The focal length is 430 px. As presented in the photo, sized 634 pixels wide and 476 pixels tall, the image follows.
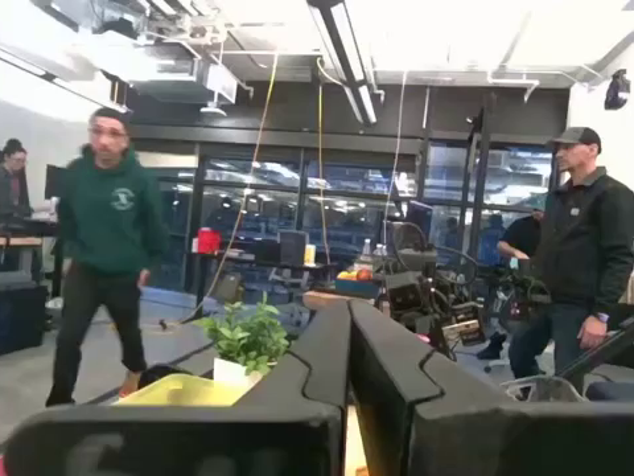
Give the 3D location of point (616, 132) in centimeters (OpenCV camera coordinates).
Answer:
(261.4, -91.7, 374.0)

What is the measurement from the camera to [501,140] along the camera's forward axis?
173.19 inches

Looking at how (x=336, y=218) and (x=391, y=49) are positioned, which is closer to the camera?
(x=391, y=49)

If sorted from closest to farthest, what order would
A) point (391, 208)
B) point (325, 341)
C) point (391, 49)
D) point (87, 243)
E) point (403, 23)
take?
point (325, 341) → point (87, 243) → point (403, 23) → point (391, 49) → point (391, 208)

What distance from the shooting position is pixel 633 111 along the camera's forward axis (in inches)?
142.54

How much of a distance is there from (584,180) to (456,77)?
2641 mm

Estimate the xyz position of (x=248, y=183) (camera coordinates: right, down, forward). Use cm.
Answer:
(-79.0, -63.3, 496.0)

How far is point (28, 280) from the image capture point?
338.5 cm

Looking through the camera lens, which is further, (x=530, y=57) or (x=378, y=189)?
(x=378, y=189)

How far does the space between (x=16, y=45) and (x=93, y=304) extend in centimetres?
292.0

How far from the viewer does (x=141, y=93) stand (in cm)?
526.1

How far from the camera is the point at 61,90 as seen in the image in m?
4.355

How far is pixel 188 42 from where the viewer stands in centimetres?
393.3

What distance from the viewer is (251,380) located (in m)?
0.685

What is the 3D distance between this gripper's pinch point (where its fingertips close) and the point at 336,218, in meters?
4.612

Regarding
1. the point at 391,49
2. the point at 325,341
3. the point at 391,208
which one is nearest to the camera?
the point at 325,341

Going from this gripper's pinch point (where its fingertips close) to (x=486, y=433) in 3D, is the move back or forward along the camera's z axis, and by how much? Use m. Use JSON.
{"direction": "back", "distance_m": 0.069}

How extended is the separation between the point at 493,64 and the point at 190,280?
3914 millimetres

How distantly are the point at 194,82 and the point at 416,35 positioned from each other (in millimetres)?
2319

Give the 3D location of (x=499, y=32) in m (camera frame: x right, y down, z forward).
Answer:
(1.457, -1.637, 3.415)

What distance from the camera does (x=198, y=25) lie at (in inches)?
152.11

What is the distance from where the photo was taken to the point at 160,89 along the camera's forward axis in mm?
4896

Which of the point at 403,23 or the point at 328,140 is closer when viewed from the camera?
the point at 403,23

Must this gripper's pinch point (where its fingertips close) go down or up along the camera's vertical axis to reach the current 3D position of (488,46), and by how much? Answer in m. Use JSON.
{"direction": "up", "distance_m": 1.645}

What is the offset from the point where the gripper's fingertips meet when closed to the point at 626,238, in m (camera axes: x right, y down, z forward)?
(1.302, -0.017, 1.698)

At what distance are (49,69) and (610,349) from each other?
4.822 m
